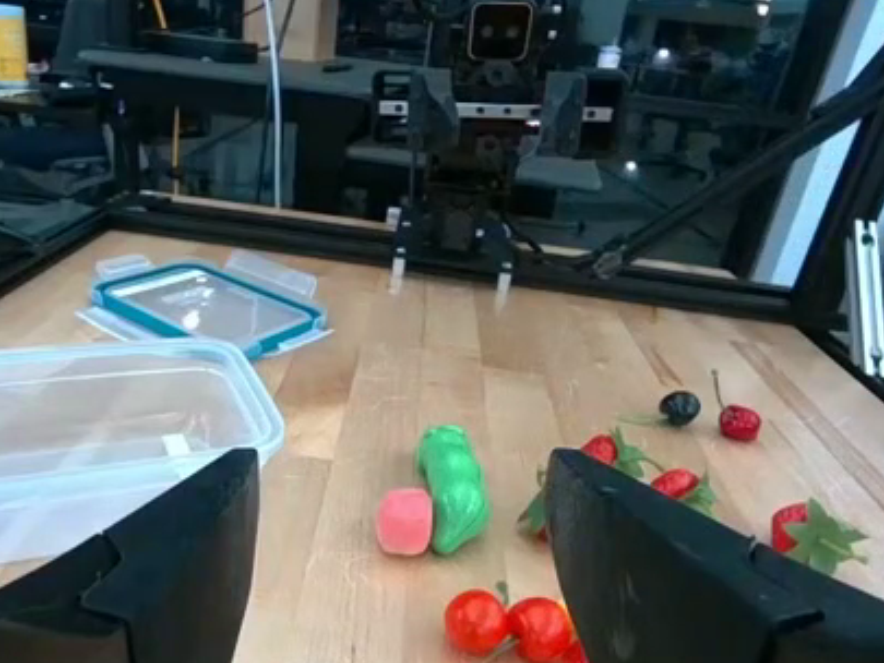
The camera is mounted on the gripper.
Operator: If the strawberry located at (813, 537) is to end up where the green pea pod is now, must it go left or right in the camera view?
Robot: Left.
Operator: If the photo were mistakenly rotated 180 degrees and then flipped top-to-bottom, which side of centre would the strawberry located at (813, 537) be on, right or left?
Robot: Left.
